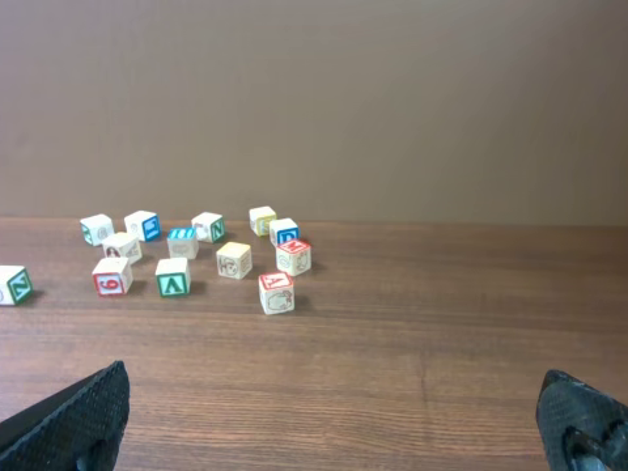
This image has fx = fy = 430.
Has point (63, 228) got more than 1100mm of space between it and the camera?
No.
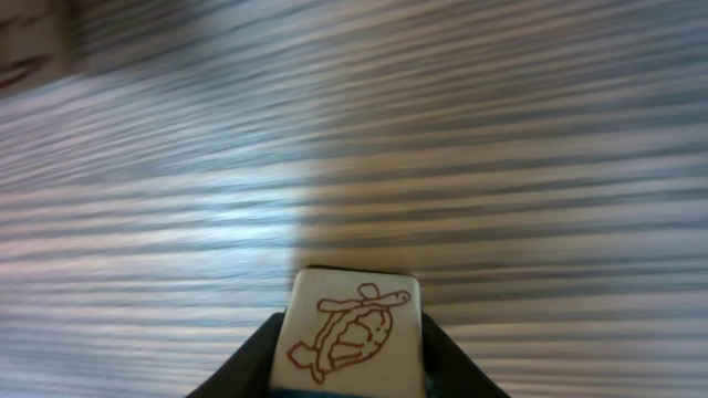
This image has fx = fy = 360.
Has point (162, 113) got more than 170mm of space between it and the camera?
No.
